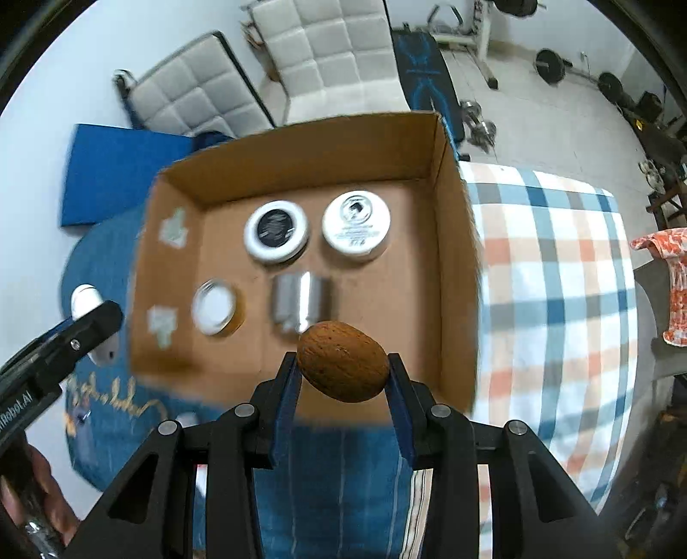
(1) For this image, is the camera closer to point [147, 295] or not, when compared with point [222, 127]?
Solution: Yep.
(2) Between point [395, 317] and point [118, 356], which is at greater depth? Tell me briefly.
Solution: Point [118, 356] is farther.
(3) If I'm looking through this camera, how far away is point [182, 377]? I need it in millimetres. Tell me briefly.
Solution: 238 mm from the camera.
